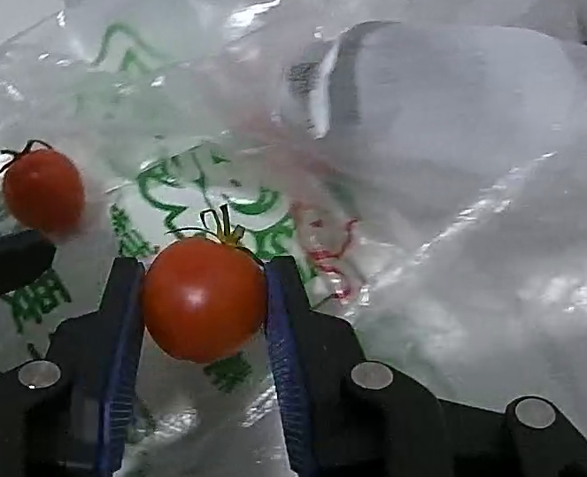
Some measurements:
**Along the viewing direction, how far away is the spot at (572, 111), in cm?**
about 11.4 cm

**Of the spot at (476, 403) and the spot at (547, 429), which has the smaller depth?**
the spot at (547, 429)

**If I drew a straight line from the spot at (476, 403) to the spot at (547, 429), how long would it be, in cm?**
about 6.5 cm

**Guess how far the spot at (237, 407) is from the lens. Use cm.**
about 14.3 cm

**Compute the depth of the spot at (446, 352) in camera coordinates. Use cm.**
about 14.0 cm

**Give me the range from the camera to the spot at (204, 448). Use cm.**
about 13.7 cm

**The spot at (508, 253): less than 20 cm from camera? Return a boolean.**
true

